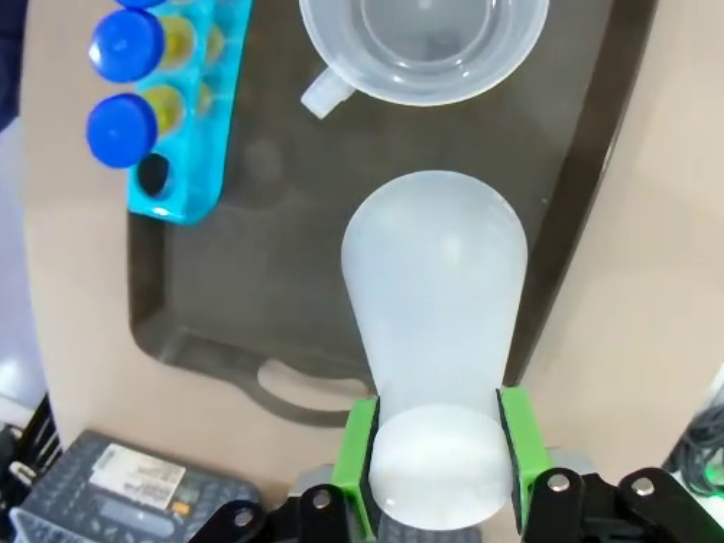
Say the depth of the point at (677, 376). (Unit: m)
0.371 metres

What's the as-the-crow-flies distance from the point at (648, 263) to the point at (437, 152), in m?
0.171 metres

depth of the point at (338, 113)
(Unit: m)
0.312 metres

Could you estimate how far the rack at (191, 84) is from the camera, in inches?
10.2 inches

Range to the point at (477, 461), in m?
0.120 metres

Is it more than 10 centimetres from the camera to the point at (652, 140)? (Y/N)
Y

